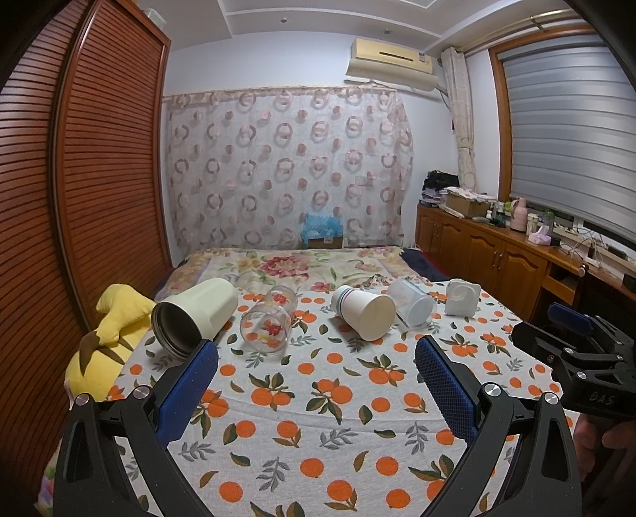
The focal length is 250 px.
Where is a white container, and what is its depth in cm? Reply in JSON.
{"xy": [413, 306], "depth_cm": 34.7}
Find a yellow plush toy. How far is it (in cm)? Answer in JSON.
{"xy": [118, 329], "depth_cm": 41.5}
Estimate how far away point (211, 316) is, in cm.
29.5
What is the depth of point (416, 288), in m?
0.373
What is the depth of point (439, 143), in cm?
202.4
